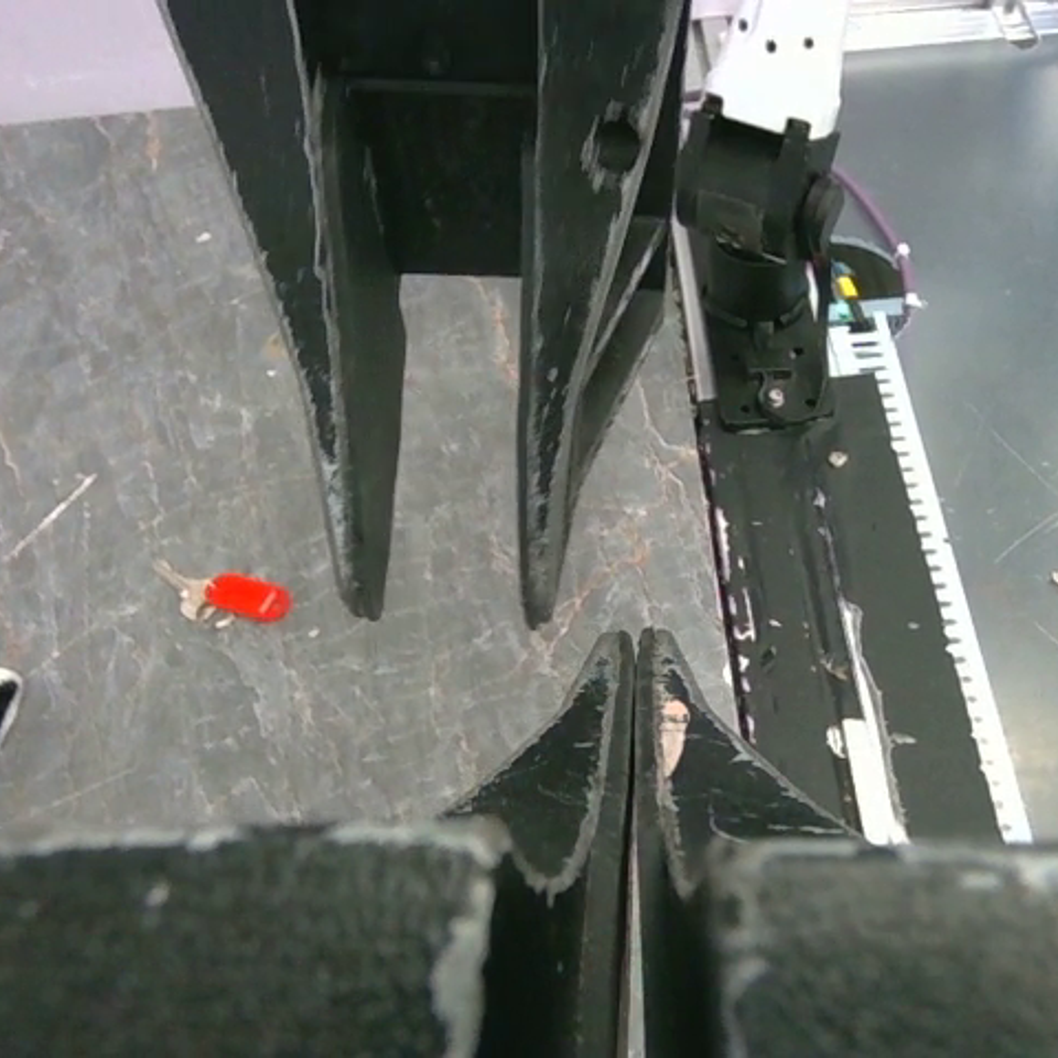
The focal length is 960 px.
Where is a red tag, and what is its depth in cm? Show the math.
Pixel: (245, 596)
Endpoints: (209, 586), (289, 609)
Apparent size = √((289 − 209)² + (609 − 586)²) = 83 px
True size ≈ 4.8 cm
Distance from the camera = focal length × true size / apparent size = 960 × 4.8 / 83 = 55.5 cm
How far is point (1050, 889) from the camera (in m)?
0.03
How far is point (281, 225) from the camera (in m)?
0.14
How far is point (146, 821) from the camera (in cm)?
47.4
